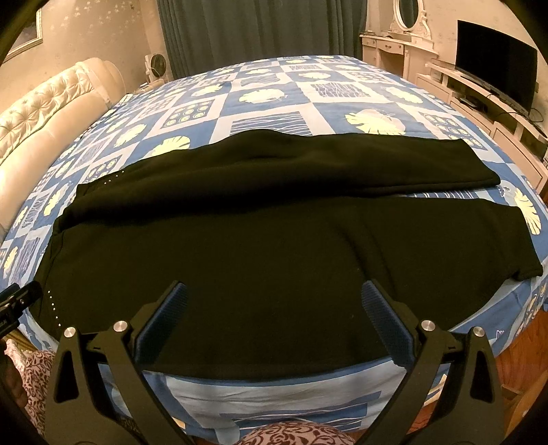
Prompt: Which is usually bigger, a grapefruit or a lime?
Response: A grapefruit is usually bigger than a lime.

Prompt: Please report the distance between the lens and the spot at column 209, row 218. (in centimeters)
Response: 22.9 cm

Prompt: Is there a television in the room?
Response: Yes, there is a television in the room.

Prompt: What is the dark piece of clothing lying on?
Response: On the bed

Prompt: Find the depth of the spot at column 379, row 79. (in centimeters)
Response: 62.2 cm

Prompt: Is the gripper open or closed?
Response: The gripper is open.

